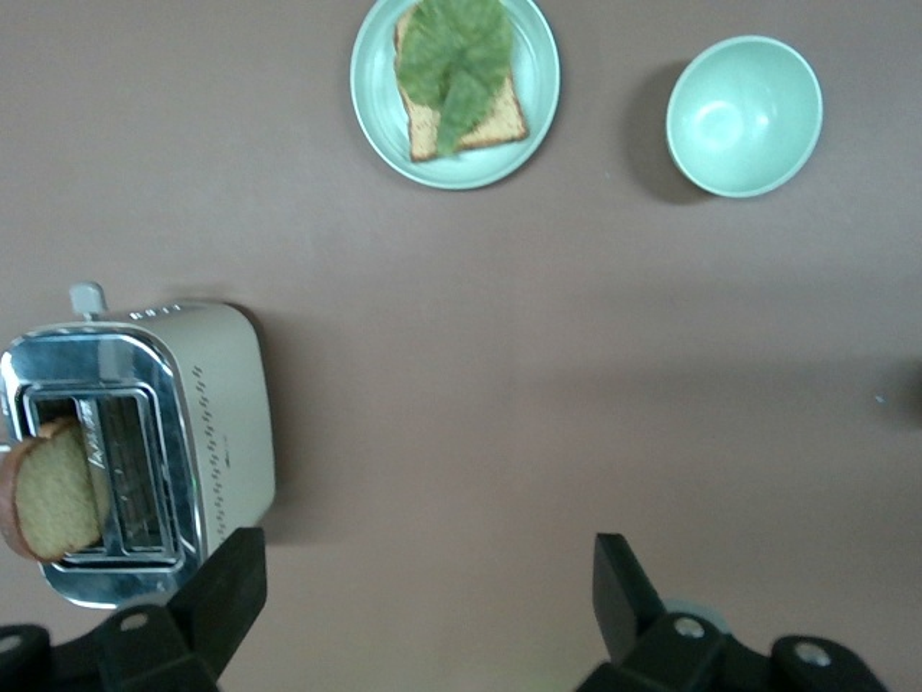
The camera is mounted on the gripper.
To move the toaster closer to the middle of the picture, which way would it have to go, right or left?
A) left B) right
B
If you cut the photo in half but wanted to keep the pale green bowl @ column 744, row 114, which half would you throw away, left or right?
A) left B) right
A
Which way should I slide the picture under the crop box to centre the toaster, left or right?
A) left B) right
B
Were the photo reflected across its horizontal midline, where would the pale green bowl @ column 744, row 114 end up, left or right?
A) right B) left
A
